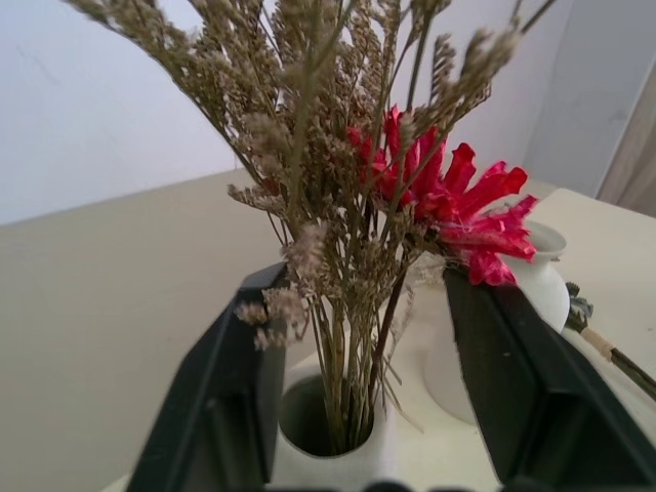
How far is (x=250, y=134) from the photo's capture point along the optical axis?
3.69 inches

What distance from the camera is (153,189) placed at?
2.026ft

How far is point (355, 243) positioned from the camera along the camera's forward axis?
9.5 cm

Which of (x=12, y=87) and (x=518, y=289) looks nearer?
(x=518, y=289)

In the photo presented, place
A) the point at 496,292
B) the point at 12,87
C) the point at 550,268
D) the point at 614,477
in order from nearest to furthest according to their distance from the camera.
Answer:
the point at 614,477 < the point at 496,292 < the point at 550,268 < the point at 12,87

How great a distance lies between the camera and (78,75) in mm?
490

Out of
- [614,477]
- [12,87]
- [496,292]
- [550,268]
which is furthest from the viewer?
[12,87]

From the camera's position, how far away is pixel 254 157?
0.09 m

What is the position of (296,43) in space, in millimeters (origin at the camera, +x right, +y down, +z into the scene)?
(-7, -41, 82)

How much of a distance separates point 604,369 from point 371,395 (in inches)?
12.89

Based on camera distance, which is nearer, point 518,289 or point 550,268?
point 518,289

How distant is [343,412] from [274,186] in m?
0.08

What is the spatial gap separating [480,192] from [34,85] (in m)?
0.56

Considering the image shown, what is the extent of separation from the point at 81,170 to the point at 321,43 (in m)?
0.57

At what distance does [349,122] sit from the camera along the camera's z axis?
8.9 cm

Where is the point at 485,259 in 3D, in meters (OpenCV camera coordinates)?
(0.033, 0.003, 0.085)

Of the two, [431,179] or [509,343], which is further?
[431,179]

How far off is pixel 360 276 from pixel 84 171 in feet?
1.86

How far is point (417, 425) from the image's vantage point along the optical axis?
294mm

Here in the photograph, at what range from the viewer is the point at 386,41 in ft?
0.28

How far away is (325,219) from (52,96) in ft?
1.77

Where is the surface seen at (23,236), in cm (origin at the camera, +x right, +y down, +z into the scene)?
(-36.8, -1.2, 47.9)

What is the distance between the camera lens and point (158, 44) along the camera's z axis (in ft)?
0.28
